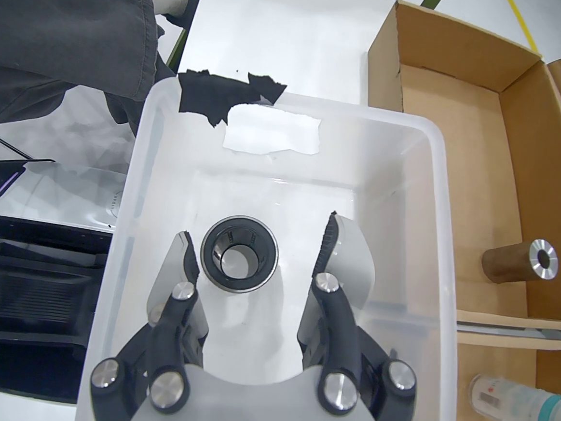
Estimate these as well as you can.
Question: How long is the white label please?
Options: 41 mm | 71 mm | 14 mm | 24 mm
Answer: 71 mm

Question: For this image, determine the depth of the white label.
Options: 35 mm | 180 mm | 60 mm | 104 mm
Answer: 180 mm

